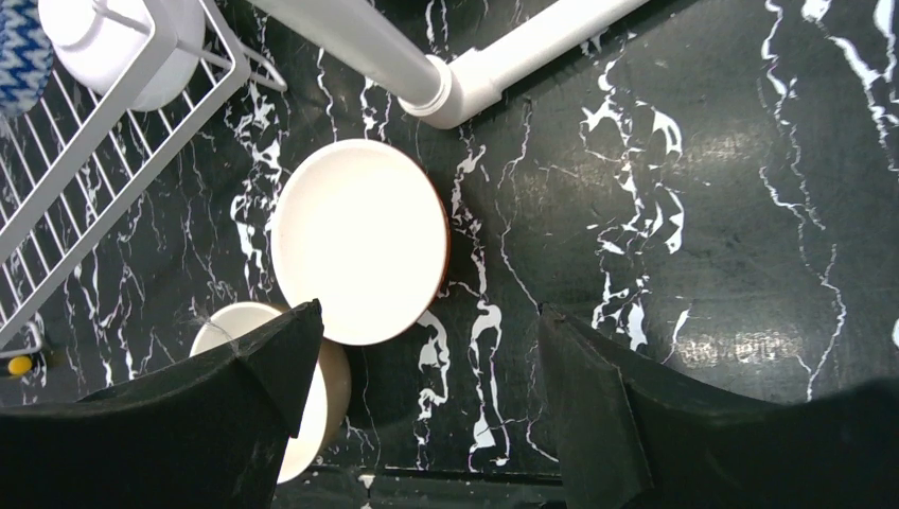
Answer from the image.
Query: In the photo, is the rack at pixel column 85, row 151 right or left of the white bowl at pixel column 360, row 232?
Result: left
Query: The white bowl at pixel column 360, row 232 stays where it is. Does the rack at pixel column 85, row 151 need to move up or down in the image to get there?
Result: down
